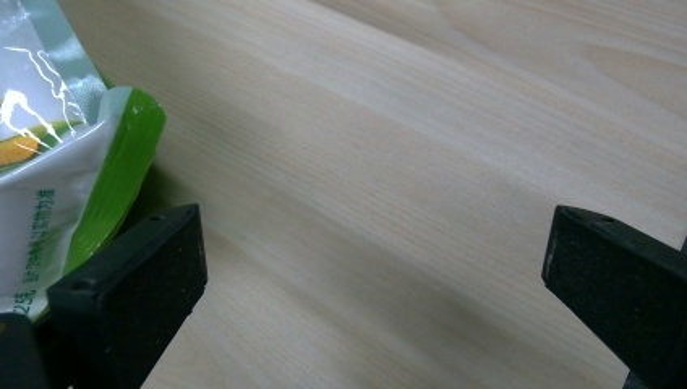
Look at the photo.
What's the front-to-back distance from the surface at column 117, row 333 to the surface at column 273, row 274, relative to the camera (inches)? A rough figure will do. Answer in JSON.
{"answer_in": 4}
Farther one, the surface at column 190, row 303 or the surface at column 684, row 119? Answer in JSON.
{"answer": "surface at column 684, row 119"}
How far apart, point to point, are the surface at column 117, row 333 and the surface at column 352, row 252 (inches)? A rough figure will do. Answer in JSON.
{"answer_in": 4}
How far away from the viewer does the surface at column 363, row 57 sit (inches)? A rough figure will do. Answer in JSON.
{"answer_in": 7}
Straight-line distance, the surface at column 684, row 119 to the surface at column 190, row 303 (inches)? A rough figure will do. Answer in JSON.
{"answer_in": 7}
